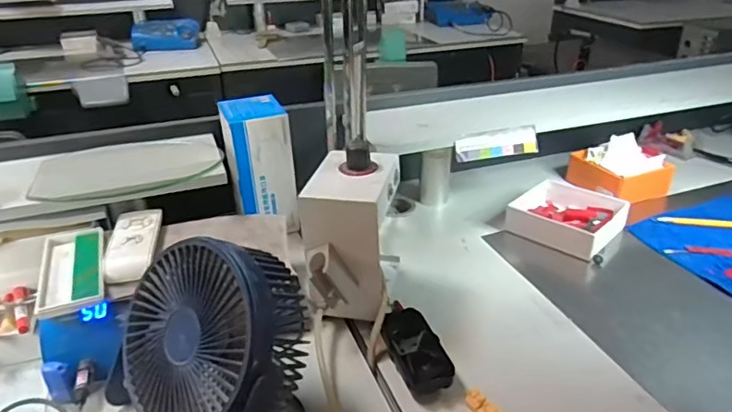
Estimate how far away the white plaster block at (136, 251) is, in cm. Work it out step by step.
Endpoints: (142, 210), (120, 283)
Real size ~ 8.8 cm
Apparent size = sqrt((142 - 120)**2 + (283 - 210)**2) = 76 px
Focal length ~ 540 px
Distance = focal length * real size / apparent size = 540 * 8.8 / 76 = 62.5 cm
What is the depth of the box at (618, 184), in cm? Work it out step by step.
Endpoints: (566, 169), (670, 185)
Real size ~ 18.0 cm
Apparent size = sqrt((670 - 566)**2 + (185 - 169)**2) = 105 px
Distance = focal length * real size / apparent size = 540 * 18.0 / 105 = 92.6 cm
